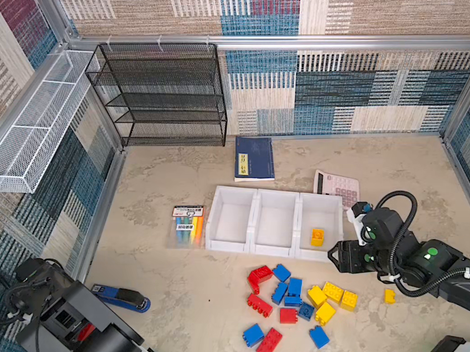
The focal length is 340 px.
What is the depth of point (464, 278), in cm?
52.0
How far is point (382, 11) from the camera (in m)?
0.914
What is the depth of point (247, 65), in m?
1.048
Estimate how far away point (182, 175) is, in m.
1.138
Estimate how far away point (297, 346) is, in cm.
80.4
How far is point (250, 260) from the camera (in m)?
0.931
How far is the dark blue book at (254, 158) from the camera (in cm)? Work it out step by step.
Real span: about 12.7 cm
Edges: (235, 158), (273, 158)
Span in the image = 273 - 235 = 38 px
Depth = focal length * real span / span in the image = 340 * 12.7 / 38 = 113.6 cm
